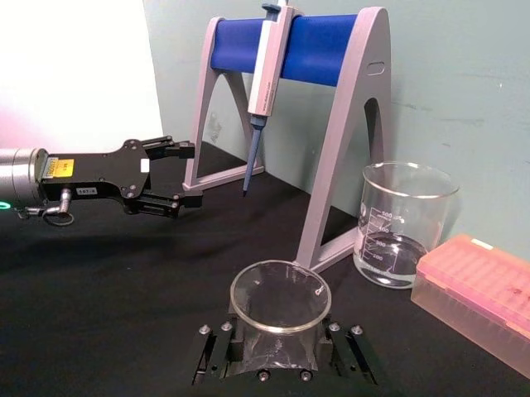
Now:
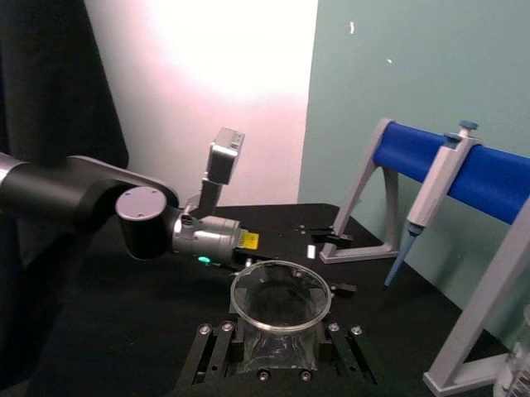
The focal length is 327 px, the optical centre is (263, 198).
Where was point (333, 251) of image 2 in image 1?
[194, 177]
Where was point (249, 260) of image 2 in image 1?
[66, 190]
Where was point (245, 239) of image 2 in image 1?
[55, 167]
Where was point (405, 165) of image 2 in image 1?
[240, 60]
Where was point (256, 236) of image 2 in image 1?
[70, 161]
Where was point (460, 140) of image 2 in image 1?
[279, 9]
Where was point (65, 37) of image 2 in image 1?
out of view
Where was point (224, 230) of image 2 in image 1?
[17, 160]
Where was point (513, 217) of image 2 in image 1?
[337, 77]
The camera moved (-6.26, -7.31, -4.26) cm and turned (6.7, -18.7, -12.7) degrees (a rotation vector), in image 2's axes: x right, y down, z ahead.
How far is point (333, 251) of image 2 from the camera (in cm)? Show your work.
Match in image 1: (194, 177)
Lens distortion: small
Without the rotation = (194, 177) rotated by (-6.7, 18.7, 12.7) degrees = (303, 213)
Shift in y = 213 - 251 = -38 px
Pixels from centre = 213 - 198 = 15 px
Depth = (focal length * move down - pixels from centre * move ahead) / shift = (327 * (-7.31) - 15 * (-4.26)) / (-38) = (-2390.37 - (-63.9)) / (-38) = -2326.47 / (-38) = 61.2 cm
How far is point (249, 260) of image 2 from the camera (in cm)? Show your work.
Match in image 1: (66, 190)
Lens distortion: small
Without the rotation = (66, 190) rotated by (-6.7, 18.7, 12.7) degrees = (193, 200)
Shift in y = 200 - 260 = -60 px
Pixels from centre = 200 - 198 = 2 px
Depth = (focal length * move down - pixels from centre * move ahead) / shift = (327 * (-7.31) - 2 * (-4.26)) / (-60) = (-2390.37 - (-8.52)) / (-60) = -2381.85 / (-60) = 39.7 cm
